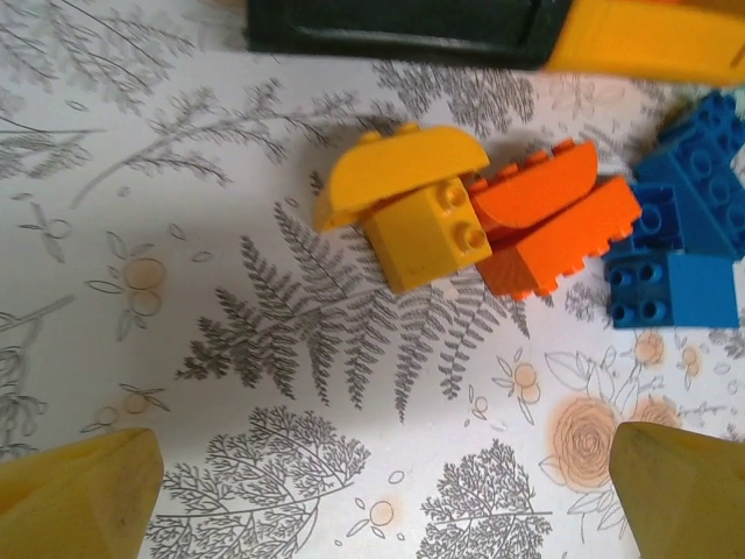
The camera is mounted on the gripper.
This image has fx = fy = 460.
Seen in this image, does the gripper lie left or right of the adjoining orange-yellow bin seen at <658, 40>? left
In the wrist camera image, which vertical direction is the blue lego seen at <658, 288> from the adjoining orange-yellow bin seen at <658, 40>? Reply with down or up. down
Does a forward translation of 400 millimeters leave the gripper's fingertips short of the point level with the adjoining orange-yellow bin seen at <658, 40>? no
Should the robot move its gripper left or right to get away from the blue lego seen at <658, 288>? left
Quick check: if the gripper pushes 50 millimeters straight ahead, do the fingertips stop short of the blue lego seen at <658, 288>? yes
